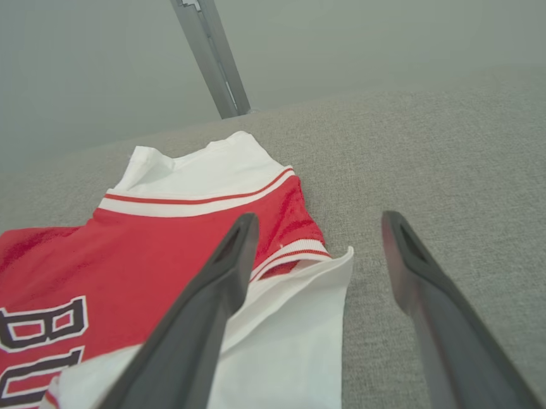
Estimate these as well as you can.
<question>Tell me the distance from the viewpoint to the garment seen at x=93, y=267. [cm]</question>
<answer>22.3 cm</answer>
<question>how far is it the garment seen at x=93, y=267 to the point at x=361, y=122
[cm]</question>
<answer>24.7 cm</answer>
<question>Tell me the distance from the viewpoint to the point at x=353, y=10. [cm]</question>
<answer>52.3 cm</answer>
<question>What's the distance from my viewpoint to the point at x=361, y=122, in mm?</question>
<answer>288 mm</answer>
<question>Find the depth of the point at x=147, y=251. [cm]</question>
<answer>22.2 cm</answer>
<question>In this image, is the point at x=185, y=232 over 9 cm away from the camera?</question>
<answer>yep</answer>
